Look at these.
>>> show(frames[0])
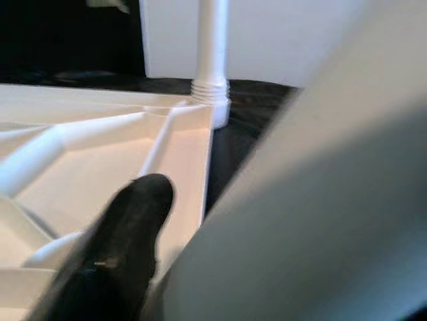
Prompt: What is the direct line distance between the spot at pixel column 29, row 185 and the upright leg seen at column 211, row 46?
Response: 0.231 m

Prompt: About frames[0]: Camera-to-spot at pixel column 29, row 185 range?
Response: 0.217 m

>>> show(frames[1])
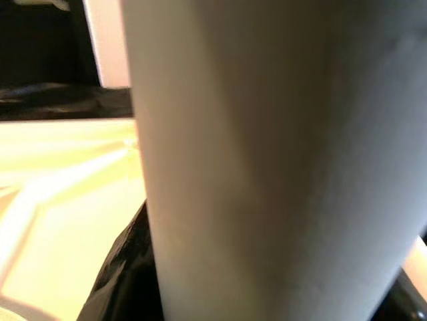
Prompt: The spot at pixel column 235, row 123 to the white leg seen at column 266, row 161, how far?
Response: 0.009 m

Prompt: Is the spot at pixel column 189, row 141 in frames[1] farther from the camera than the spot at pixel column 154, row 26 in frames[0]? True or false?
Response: false

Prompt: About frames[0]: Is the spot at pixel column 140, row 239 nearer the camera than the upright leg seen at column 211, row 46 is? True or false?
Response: true

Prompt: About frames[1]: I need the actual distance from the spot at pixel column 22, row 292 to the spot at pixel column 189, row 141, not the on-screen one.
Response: 0.217 m

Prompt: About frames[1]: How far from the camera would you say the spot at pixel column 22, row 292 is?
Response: 0.193 m

